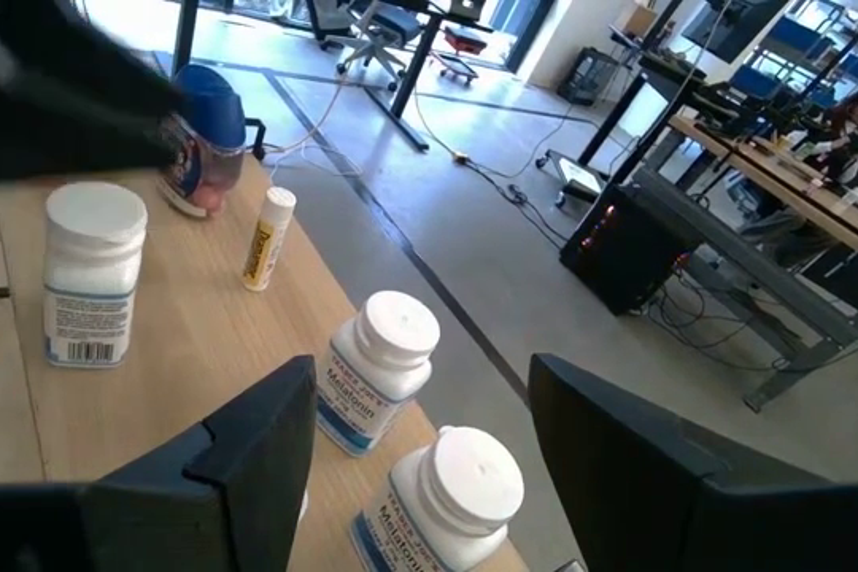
(1) Which side border of the image, left or right, has less space between it and the thin yellow vial?
A) left
B) right
Solution: A
(2) If the photo were rotated 360 degrees, which side would the thin yellow vial end up on, right or left?
A) left
B) right
Solution: A
